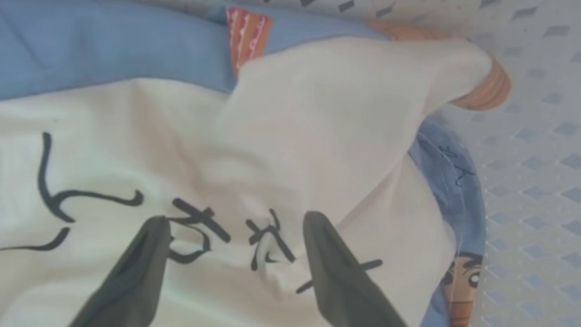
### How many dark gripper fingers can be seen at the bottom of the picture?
Two

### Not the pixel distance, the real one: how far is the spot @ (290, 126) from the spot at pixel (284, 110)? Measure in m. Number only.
0.005

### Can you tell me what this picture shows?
A gripper's two dark fingers are over a crumpled piece of white and blue fabric with black markings and some orange patterned patches, lying against a pale surface with a diamond pattern.

